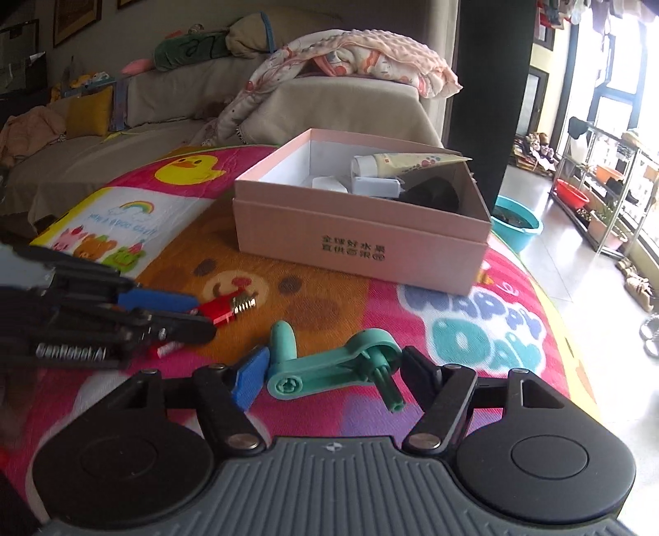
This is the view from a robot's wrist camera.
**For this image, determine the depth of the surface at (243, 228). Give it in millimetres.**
244 millimetres, roughly.

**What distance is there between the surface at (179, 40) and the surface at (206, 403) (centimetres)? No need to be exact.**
About 147 centimetres.

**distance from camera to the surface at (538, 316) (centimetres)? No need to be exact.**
Estimated at 24 centimetres.

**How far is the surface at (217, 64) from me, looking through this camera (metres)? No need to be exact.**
0.96 metres or so.

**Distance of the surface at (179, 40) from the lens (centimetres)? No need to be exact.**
Roughly 89 centimetres.

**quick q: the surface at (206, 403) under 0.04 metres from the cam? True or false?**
False

